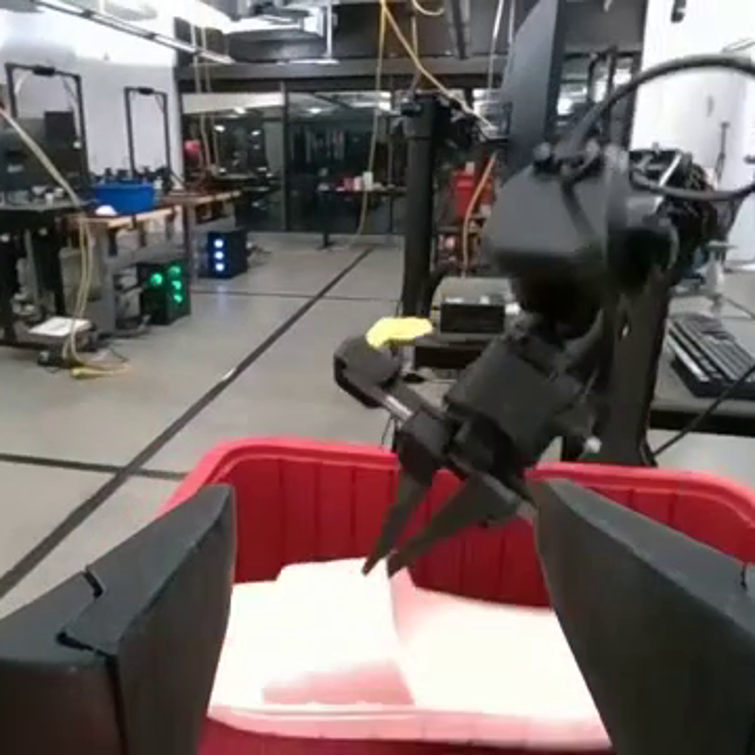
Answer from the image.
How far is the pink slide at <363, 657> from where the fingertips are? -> 24.2 centimetres
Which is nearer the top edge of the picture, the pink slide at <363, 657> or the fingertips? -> the fingertips
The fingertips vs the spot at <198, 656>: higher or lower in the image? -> higher
